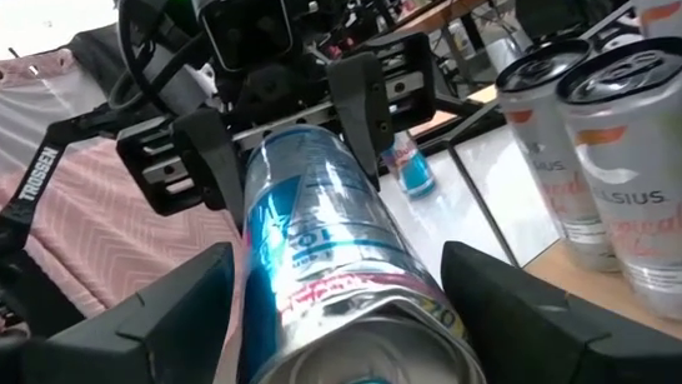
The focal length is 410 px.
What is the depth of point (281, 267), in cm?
8.6
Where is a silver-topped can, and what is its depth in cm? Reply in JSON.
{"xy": [622, 93], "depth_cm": 18.6}
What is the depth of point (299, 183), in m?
0.11
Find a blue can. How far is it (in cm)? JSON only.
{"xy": [402, 156], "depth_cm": 59.0}
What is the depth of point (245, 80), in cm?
20.5
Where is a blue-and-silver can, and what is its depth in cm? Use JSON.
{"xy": [356, 350], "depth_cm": 7.4}
